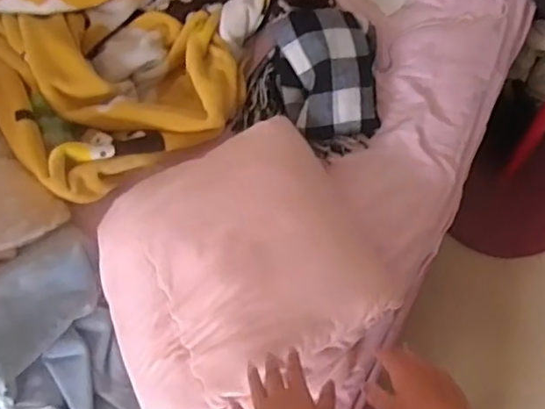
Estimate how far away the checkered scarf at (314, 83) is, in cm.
98.4
